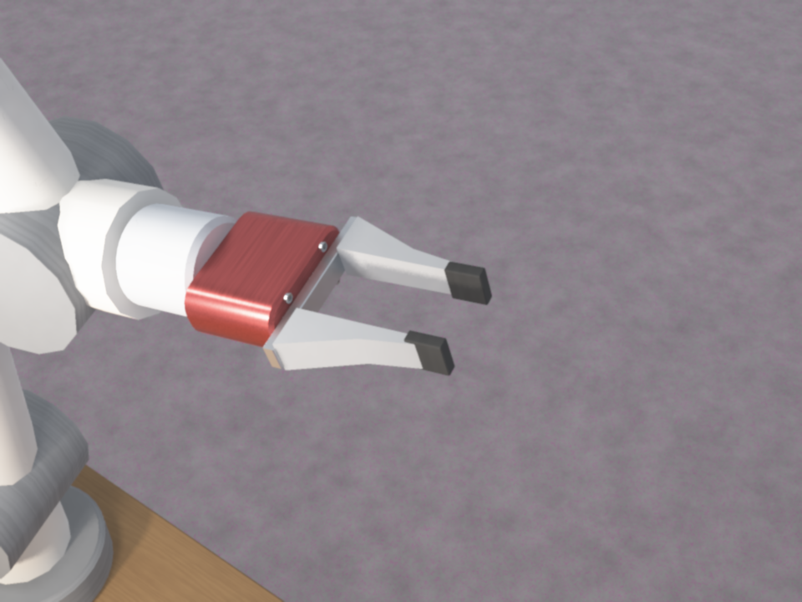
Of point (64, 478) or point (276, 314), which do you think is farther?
point (64, 478)

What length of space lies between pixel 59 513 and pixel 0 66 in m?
0.368

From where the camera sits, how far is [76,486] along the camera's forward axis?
2.835 ft

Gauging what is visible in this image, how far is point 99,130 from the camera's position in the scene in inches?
23.06

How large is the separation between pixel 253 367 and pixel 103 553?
145.0 centimetres

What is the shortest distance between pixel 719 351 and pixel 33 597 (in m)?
1.746

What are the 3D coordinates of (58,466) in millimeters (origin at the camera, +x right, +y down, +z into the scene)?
(-234, 113, 728)

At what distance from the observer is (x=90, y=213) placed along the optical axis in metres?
0.535

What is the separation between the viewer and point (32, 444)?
706 mm

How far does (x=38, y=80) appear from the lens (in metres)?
3.089

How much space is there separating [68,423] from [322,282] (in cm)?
31.7

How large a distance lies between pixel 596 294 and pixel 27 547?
1.776m

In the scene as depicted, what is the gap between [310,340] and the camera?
18.65 inches

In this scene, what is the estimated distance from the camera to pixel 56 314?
0.552 m

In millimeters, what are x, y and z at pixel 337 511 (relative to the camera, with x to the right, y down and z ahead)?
(-116, 387, 1960)

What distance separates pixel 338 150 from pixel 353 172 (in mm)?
106

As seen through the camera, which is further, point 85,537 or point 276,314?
point 85,537

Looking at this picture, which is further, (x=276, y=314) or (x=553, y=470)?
(x=553, y=470)

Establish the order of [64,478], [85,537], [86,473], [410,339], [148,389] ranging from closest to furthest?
[410,339], [64,478], [85,537], [86,473], [148,389]

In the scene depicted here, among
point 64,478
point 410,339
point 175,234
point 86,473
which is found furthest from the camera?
point 86,473

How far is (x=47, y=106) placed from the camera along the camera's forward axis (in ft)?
9.799

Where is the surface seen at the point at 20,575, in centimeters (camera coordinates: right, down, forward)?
(-26.9, 19.4, 75.4)

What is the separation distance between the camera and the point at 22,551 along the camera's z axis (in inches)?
27.98
